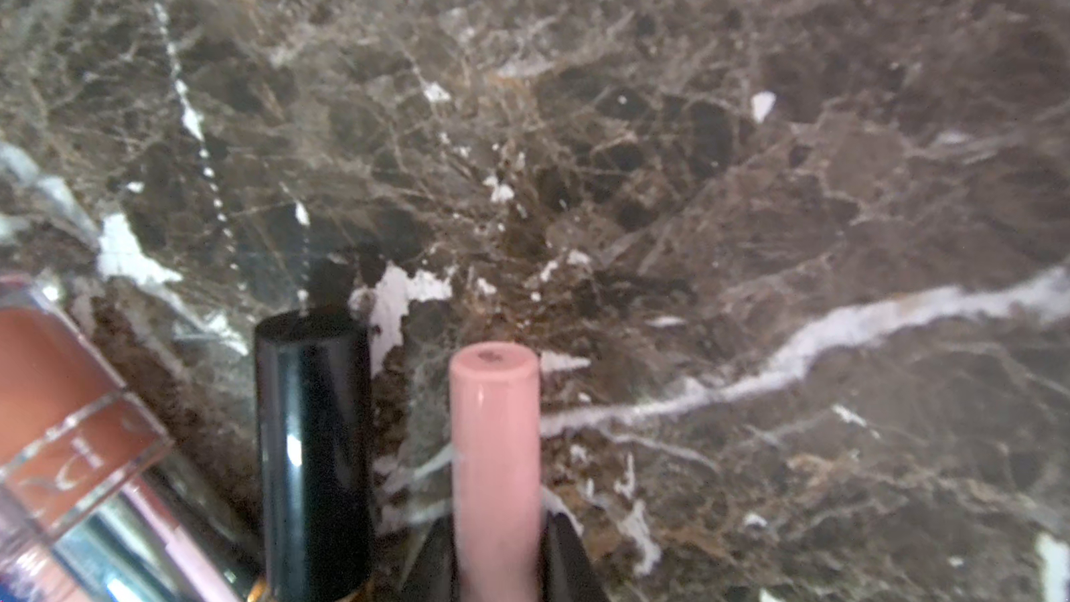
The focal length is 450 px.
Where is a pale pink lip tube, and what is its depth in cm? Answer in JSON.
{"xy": [491, 368], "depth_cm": 7.9}
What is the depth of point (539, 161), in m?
0.088
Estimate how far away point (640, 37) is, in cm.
8.4
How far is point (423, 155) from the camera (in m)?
0.088
